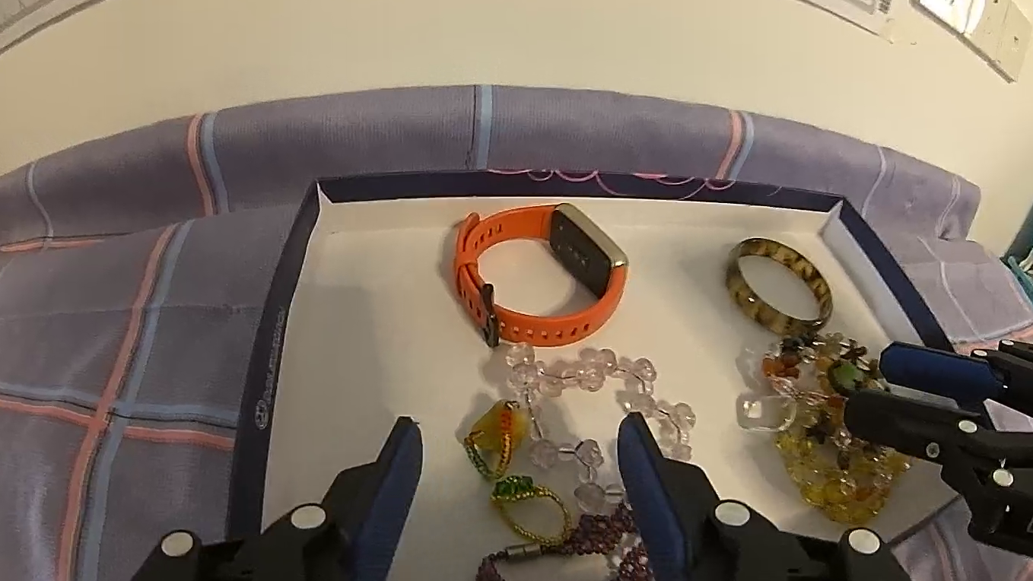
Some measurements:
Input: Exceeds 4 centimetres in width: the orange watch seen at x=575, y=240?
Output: yes
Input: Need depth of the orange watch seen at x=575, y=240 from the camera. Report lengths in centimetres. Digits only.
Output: 19.1
